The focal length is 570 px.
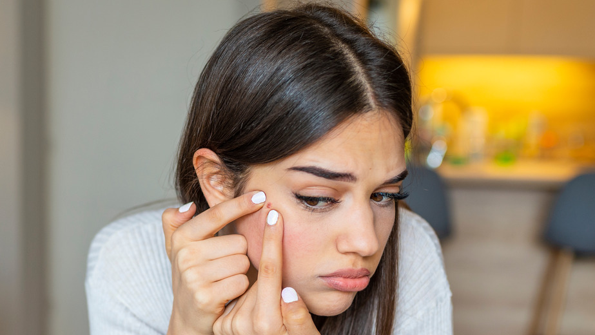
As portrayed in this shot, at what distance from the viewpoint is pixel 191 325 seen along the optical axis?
3.20 ft

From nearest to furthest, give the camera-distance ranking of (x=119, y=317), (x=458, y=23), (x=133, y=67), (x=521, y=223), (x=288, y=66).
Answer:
(x=288, y=66), (x=119, y=317), (x=133, y=67), (x=521, y=223), (x=458, y=23)

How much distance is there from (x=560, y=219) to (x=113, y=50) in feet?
6.34

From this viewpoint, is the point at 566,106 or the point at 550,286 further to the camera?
the point at 566,106

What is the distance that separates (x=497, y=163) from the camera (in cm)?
333

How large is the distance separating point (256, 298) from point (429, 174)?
5.01 feet

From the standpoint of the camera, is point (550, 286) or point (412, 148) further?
point (550, 286)

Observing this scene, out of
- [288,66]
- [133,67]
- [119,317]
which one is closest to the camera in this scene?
[288,66]

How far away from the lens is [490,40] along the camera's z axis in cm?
366

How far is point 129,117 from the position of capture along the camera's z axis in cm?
225

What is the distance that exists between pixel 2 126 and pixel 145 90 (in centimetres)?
52

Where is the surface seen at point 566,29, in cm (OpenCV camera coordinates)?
(168, -86, 359)

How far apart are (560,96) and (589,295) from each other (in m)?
1.68

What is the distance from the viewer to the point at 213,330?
0.96 m

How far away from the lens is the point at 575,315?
2.64 m

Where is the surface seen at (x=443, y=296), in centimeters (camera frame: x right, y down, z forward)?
(29, 26, 114)

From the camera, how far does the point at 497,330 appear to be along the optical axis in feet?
8.75

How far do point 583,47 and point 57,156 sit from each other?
3.13 meters

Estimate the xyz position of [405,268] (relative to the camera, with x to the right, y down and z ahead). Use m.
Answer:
(0.22, 0.21, 1.18)

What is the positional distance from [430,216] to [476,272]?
0.56m

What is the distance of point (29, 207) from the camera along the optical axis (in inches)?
85.5

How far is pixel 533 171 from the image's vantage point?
2887mm

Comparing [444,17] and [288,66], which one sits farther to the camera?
[444,17]
